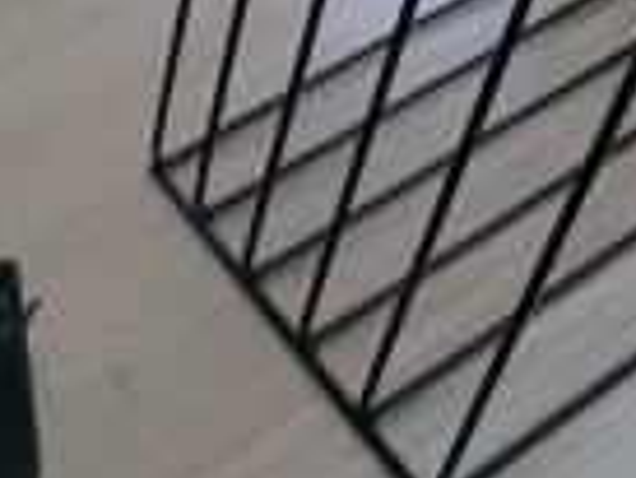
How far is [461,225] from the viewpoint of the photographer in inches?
12.49

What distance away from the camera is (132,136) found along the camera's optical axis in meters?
0.365

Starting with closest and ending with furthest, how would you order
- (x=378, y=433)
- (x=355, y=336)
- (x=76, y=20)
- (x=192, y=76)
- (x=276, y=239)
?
(x=378, y=433) → (x=355, y=336) → (x=276, y=239) → (x=192, y=76) → (x=76, y=20)

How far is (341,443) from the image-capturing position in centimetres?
27.8

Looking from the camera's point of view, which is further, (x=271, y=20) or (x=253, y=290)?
(x=271, y=20)

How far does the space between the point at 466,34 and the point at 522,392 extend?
0.151 m

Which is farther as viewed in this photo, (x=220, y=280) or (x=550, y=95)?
(x=550, y=95)

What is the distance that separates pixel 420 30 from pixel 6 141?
15.7 cm

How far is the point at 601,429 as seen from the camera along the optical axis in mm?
269

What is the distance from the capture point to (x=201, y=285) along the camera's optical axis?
318 millimetres

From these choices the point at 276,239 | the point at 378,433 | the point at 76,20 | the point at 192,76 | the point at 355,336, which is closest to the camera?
the point at 378,433

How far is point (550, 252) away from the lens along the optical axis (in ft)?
0.777

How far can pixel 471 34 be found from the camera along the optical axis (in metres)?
0.372

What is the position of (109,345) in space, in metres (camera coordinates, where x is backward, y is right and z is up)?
(-0.309, -0.063, -0.032)

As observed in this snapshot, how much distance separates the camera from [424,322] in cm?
29.8

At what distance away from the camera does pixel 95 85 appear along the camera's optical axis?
1.267ft

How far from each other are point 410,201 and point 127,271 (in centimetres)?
9.3

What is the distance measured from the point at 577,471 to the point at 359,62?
17.5 cm

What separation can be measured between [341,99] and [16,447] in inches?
11.11

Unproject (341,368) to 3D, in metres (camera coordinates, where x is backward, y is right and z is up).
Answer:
(-0.292, 0.007, -0.038)

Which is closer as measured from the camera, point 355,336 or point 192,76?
point 355,336

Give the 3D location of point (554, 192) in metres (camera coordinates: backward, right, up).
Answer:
(-0.318, 0.076, 0.015)

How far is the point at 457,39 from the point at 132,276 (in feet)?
0.485
